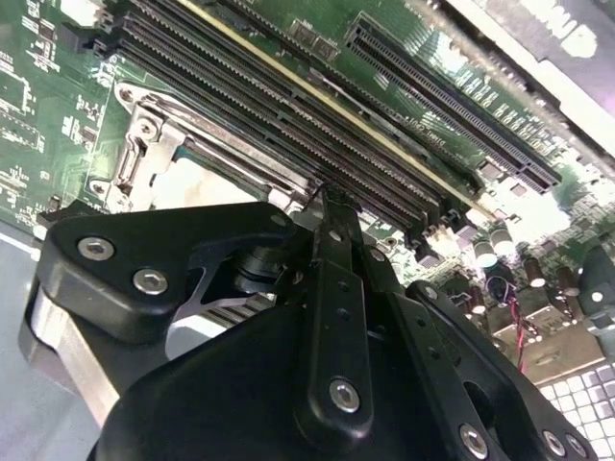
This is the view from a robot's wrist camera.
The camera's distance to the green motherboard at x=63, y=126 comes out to 16.1 cm.
